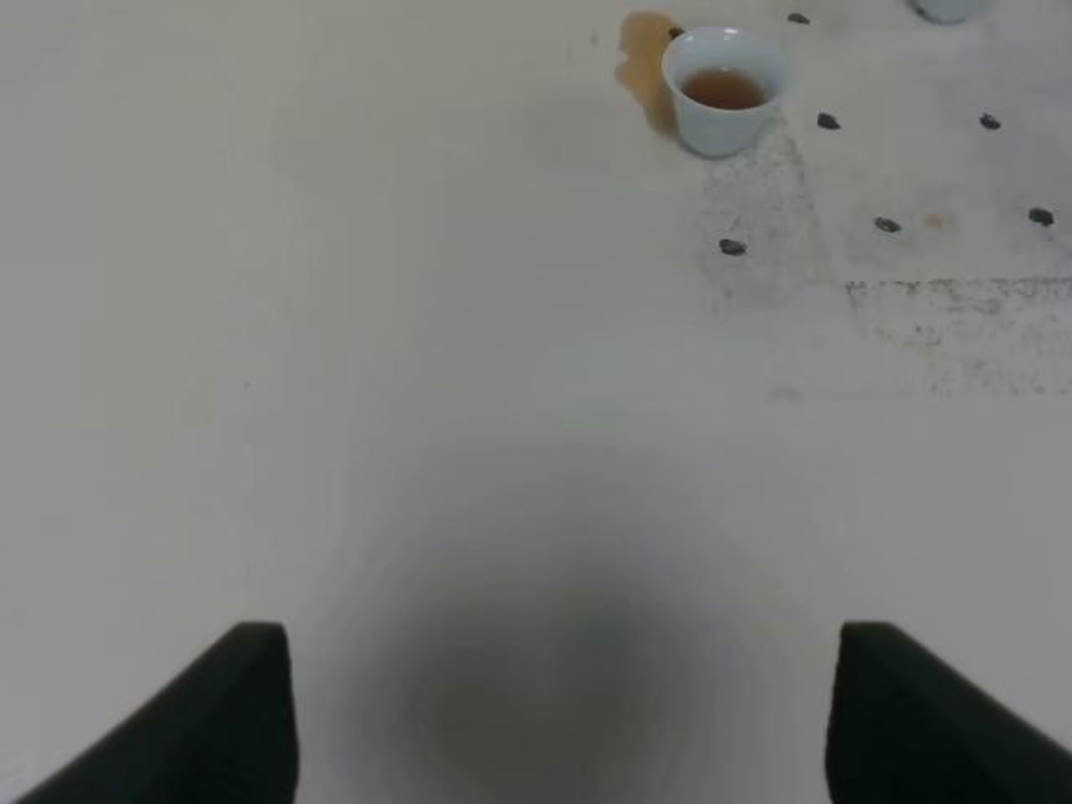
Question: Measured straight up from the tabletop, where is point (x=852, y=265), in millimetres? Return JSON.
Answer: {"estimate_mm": 0}

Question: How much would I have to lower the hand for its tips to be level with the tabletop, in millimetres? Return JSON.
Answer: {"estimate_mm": 209}

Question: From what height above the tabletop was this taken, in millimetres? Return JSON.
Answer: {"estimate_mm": 328}

